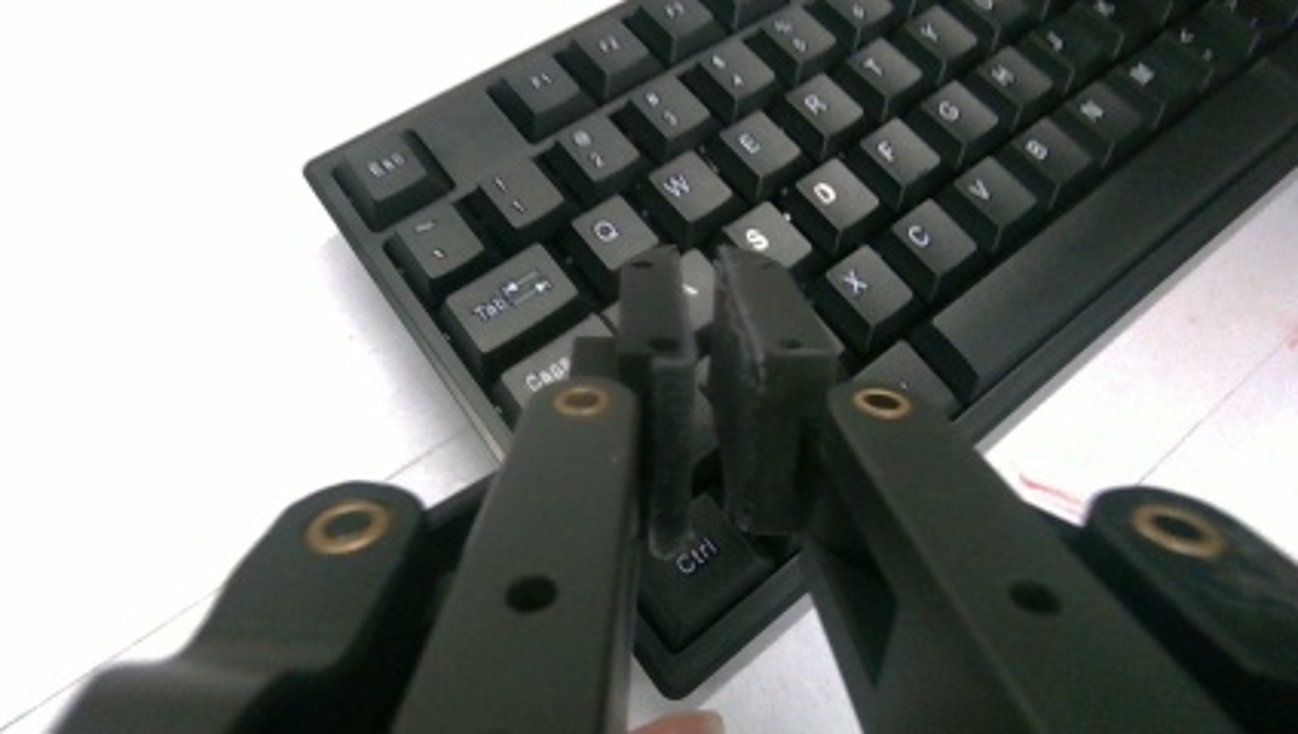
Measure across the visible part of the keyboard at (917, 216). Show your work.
Physical span ≈ 19.5 cm
Edge pixels: (343, 235), (1248, 206)
Span in pixels = sqrt((1248 - 343)^2 + (235 - 206)^2) = 905 px
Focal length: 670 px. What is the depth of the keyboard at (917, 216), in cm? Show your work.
Distance from the camera = focal length * physical span / span in pixels = 670 * 19.5 / 905 = 14.4 cm
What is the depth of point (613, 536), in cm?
5.9
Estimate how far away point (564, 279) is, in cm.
12.5
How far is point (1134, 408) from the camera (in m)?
0.141
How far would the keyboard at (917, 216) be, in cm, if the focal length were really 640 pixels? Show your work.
Distance from the camera = focal length * physical span / span in pixels = 640 * 19.5 / 905 = 13.8 cm
